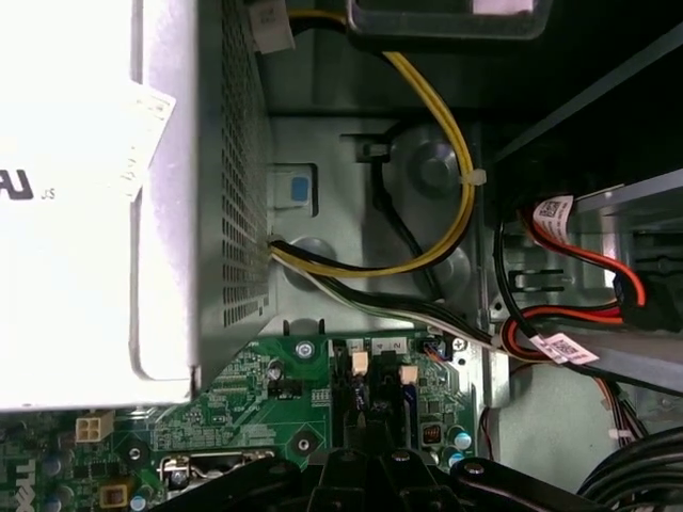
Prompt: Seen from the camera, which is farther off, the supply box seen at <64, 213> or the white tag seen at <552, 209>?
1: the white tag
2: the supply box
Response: 1: the white tag

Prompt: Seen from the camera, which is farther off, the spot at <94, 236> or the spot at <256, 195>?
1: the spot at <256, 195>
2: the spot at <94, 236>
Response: 1: the spot at <256, 195>

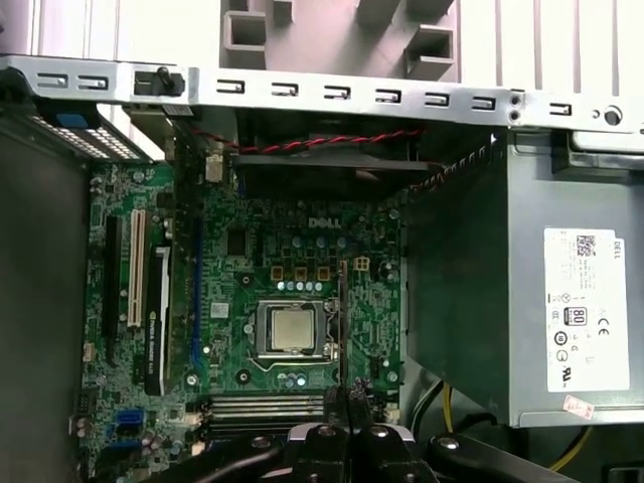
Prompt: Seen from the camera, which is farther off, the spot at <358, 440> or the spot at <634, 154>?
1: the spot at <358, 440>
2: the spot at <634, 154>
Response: 2: the spot at <634, 154>

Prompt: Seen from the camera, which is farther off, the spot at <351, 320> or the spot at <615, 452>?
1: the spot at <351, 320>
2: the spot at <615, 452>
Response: 1: the spot at <351, 320>

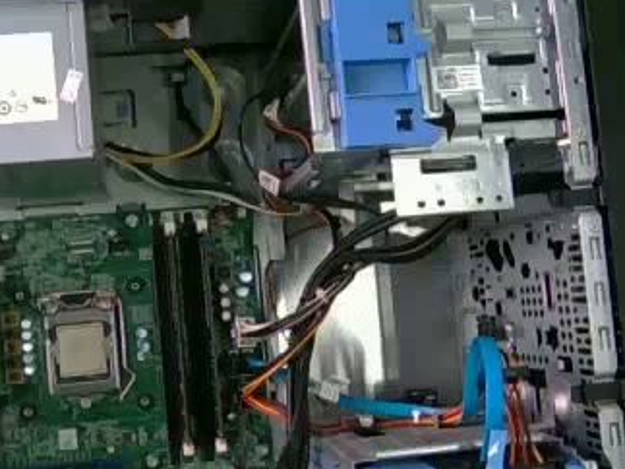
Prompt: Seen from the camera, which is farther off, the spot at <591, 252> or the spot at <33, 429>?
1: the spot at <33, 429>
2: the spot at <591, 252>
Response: 1: the spot at <33, 429>

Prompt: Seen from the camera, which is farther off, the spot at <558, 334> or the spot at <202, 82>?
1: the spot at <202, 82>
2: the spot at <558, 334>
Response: 1: the spot at <202, 82>

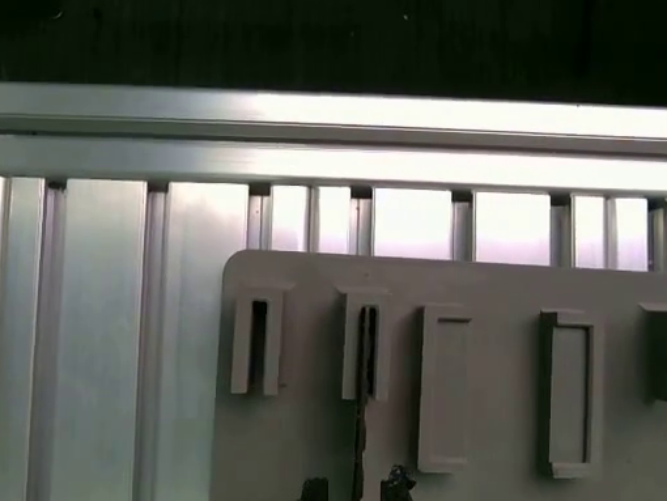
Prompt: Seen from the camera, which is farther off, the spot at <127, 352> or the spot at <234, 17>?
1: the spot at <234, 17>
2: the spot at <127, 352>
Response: 1: the spot at <234, 17>

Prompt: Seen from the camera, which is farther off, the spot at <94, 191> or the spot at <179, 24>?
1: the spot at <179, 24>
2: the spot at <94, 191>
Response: 1: the spot at <179, 24>

